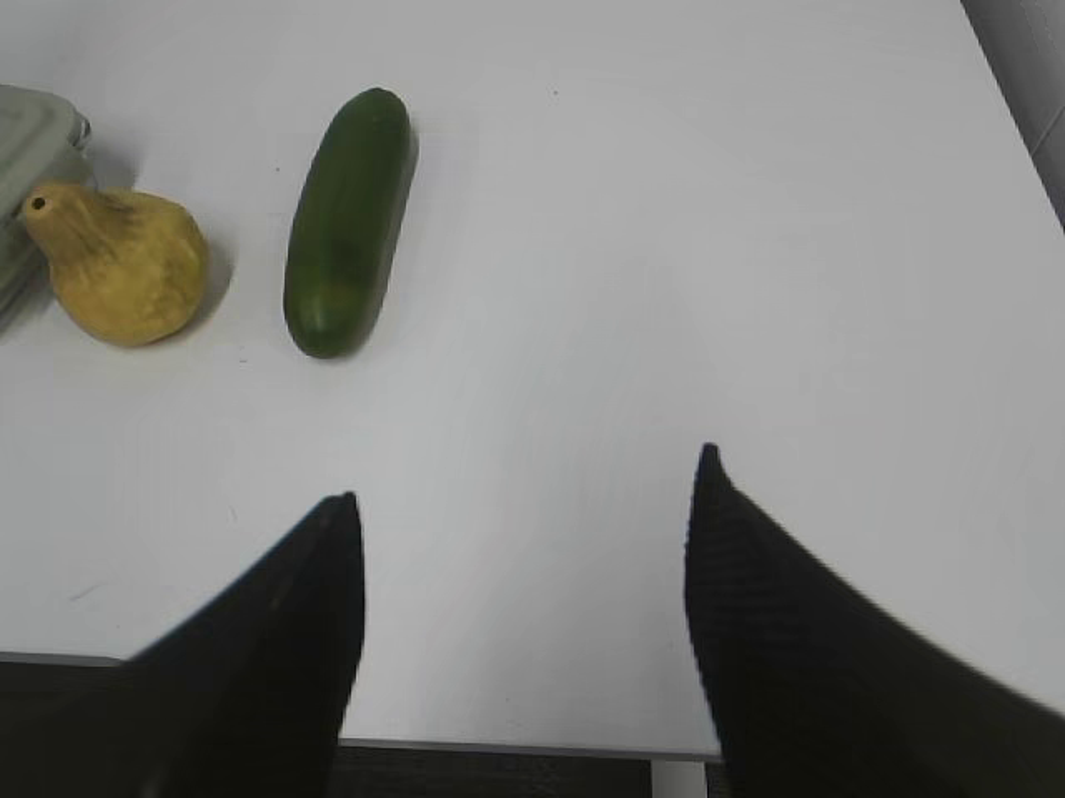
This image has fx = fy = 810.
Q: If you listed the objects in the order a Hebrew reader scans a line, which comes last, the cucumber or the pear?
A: The pear
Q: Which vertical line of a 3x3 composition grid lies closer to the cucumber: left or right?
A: Left
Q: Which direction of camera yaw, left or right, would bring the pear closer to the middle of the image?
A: Left
